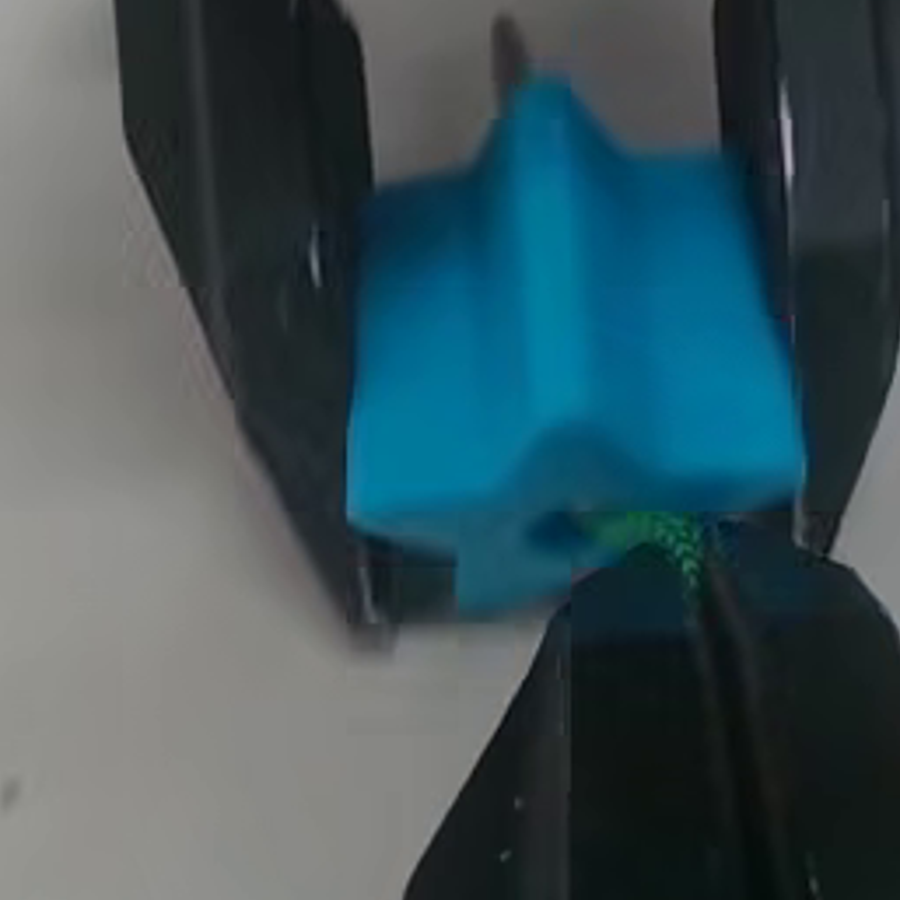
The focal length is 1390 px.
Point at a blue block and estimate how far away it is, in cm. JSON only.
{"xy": [576, 351], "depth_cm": 9.0}
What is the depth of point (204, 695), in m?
0.107
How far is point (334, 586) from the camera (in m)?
0.104
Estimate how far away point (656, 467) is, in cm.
9.1
